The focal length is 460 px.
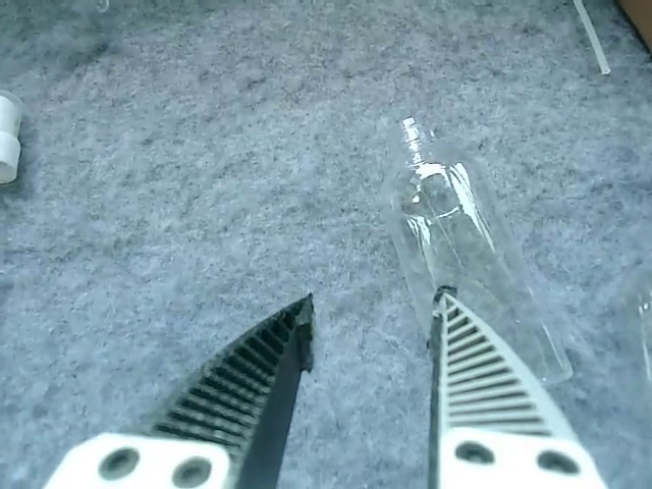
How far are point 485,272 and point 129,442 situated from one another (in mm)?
150

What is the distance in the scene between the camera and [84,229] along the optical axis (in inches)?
8.04

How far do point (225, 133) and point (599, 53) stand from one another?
0.186 metres

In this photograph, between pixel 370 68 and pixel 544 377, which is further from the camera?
pixel 370 68

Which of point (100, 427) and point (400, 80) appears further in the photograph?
point (400, 80)

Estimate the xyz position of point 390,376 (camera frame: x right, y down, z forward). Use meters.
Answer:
(0.025, 0.050, 0.176)

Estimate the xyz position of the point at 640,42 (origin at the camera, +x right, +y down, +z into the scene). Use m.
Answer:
(0.156, -0.101, 0.228)

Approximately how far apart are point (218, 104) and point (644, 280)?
7.99 inches

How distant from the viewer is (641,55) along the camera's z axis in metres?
0.225

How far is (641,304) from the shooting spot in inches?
7.15

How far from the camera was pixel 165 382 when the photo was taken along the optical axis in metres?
0.177

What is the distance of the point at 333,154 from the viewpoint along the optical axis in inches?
8.34

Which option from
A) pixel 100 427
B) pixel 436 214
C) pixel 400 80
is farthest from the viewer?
pixel 400 80

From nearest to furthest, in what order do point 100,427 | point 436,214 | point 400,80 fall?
point 100,427, point 436,214, point 400,80

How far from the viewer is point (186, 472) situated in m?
0.074

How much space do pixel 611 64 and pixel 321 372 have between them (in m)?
0.202

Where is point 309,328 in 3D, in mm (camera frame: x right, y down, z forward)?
(-5, 23, 125)

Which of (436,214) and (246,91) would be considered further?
(246,91)

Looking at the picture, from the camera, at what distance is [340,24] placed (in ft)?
0.791

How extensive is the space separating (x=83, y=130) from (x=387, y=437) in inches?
7.74

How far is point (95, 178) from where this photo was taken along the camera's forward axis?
0.214 metres

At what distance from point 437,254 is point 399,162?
0.046 meters

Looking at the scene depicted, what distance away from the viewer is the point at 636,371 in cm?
17.3
